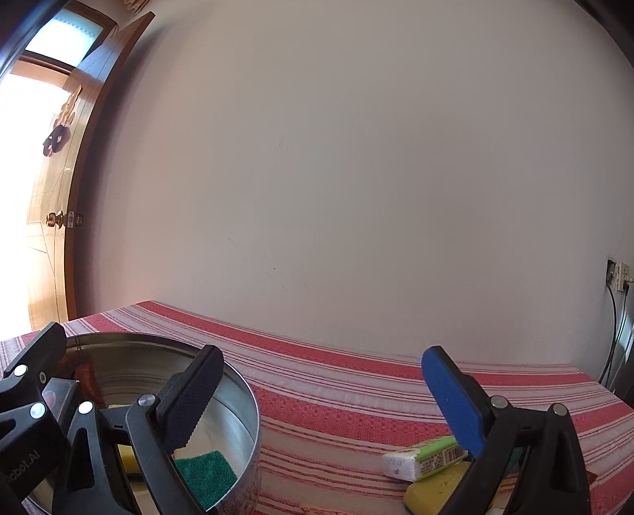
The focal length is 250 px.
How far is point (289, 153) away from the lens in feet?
1.566

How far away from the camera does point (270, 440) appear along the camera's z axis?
19.7cm

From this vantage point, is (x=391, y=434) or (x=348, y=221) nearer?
(x=391, y=434)

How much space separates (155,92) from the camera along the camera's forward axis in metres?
0.559

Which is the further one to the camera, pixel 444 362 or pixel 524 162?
pixel 524 162

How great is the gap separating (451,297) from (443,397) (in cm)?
40.7

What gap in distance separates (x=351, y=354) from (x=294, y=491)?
0.316 meters

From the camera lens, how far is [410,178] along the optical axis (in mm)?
432

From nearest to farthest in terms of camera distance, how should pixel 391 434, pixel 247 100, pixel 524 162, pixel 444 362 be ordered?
pixel 444 362
pixel 391 434
pixel 524 162
pixel 247 100

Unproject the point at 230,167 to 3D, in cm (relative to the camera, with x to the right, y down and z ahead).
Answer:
(-19.0, -19.9, 50.5)

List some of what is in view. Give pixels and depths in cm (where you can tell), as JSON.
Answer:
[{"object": "tin", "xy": [242, 407], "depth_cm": 19.2}, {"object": "green sponge", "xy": [207, 474]}, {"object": "yellow sponge", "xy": [435, 490]}]

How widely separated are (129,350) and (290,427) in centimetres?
21.8

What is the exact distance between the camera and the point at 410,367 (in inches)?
15.66

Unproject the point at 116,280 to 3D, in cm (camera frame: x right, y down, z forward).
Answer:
(-63.1, 5.7, 60.2)

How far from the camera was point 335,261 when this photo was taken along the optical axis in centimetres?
46.7

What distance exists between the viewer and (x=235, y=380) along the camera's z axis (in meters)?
0.202

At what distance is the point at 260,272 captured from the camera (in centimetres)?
49.9

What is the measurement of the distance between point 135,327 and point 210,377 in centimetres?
43.6
